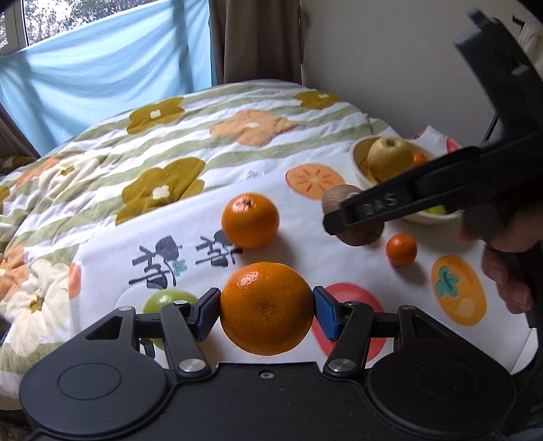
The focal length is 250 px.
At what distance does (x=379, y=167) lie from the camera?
0.321 meters

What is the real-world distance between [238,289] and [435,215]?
0.267m

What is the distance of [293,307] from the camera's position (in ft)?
0.402

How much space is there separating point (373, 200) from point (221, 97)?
43.14 inches

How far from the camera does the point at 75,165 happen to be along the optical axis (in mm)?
722

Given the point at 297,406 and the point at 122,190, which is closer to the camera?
the point at 297,406

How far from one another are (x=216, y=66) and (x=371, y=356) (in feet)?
5.076

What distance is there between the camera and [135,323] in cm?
8.7

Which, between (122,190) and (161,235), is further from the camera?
(122,190)

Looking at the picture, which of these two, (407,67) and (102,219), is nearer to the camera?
(102,219)

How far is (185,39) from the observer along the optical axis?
1076 mm

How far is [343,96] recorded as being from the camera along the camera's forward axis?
1.156m

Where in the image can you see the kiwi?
(339, 198)

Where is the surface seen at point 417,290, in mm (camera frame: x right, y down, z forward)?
(164, 60, 236)

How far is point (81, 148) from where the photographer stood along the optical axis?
2.640 feet

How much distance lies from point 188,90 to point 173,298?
152.7 cm

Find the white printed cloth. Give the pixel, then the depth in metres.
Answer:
(189, 224), 0.300 metres

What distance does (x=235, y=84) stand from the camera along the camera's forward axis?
1.097m

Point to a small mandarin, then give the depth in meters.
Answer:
(401, 249), 0.241 meters

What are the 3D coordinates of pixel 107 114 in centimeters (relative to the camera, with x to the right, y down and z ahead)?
(-91.9, -69.7, 112.7)
